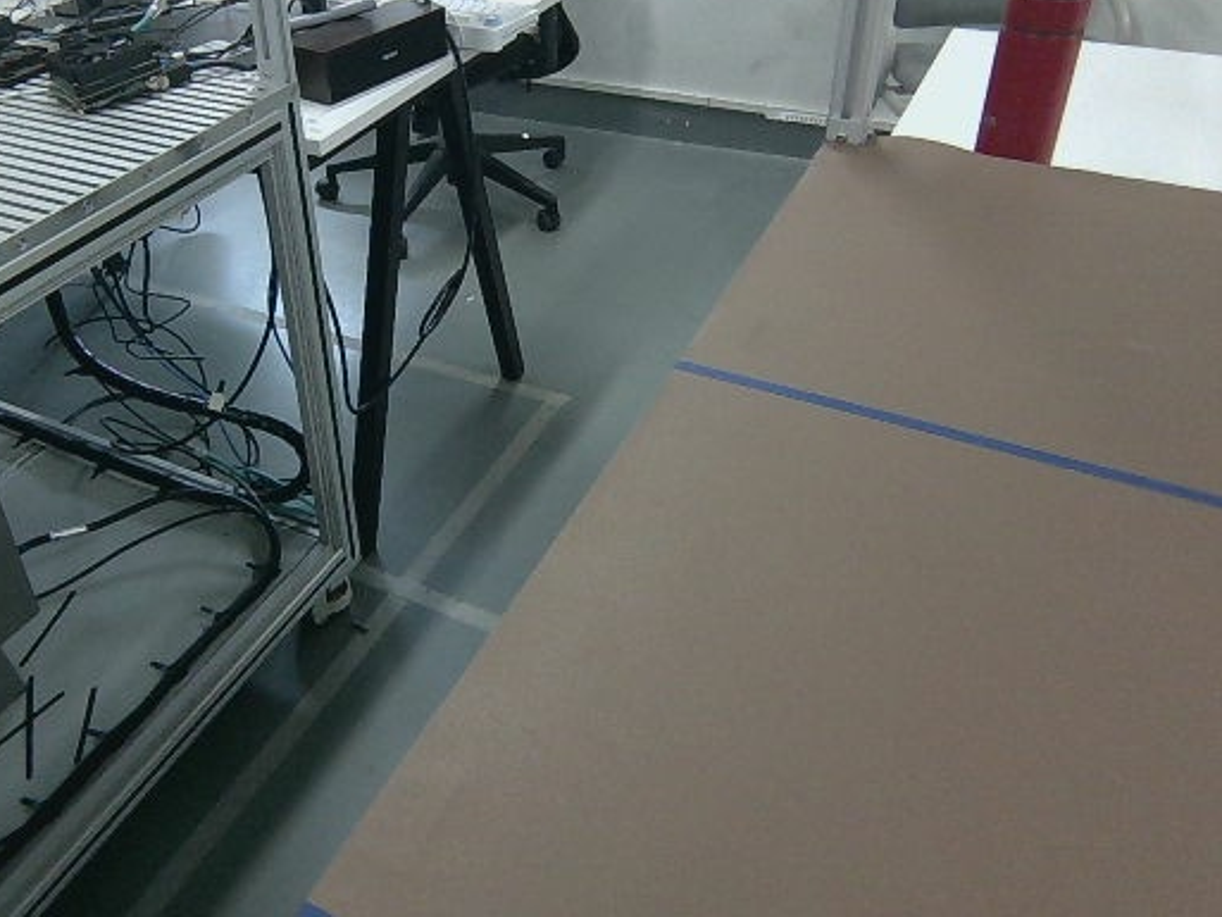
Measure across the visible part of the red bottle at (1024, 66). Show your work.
Physical span ≈ 6.1 cm
Endpoints: (994, 60), (1070, 77)
Span in pixels = sqrt((1070 - 994)^2 + (77 - 60)^2) = 78 px
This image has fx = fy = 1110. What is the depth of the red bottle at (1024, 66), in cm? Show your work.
Distance from the camera = focal length * physical span / span in pixels = 1110 * 6.1 / 78 = 86.8 cm
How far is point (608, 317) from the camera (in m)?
2.274
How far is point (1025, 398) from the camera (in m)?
0.648
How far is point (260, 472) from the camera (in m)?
1.752
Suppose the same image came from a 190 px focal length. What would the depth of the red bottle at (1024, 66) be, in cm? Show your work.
Distance from the camera = focal length * physical span / span in pixels = 190 * 6.1 / 78 = 14.9 cm
